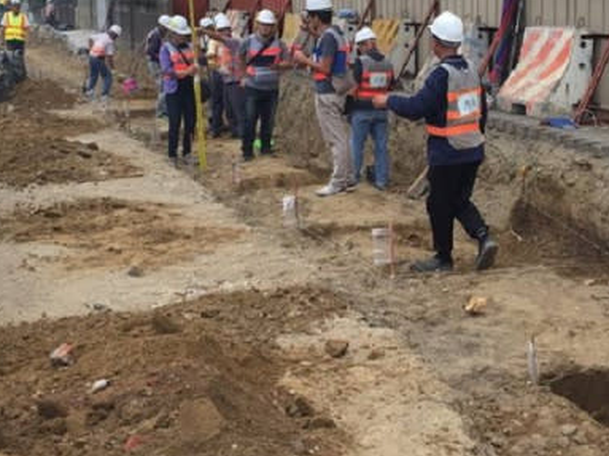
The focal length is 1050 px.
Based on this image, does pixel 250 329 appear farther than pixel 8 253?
No

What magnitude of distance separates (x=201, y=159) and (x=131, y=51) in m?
19.2

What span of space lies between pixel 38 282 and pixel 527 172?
4334 mm

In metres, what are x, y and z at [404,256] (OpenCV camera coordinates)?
(0.81, 0.23, 8.46)

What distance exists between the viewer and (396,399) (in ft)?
17.1

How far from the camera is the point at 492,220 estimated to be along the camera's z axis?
9521 millimetres

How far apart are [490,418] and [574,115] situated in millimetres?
6098

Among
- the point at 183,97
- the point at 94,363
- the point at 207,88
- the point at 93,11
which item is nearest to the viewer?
the point at 94,363

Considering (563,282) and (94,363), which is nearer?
(94,363)

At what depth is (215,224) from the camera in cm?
983

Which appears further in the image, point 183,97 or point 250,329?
point 183,97

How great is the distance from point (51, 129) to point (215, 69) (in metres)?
2.74

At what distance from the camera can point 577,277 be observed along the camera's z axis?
7617 millimetres

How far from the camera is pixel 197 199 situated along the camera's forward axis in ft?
36.6

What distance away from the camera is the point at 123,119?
18.9m

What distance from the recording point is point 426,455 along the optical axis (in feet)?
15.0

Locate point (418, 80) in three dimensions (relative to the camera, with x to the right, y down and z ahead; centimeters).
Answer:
(146, -188, 1331)

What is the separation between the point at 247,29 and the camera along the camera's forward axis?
873 inches

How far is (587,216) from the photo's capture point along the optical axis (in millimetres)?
8351

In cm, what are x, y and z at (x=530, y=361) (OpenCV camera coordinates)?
(116, 69, 535)

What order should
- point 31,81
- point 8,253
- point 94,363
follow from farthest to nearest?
point 31,81, point 8,253, point 94,363

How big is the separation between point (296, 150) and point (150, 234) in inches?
248

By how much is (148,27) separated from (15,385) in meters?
25.0
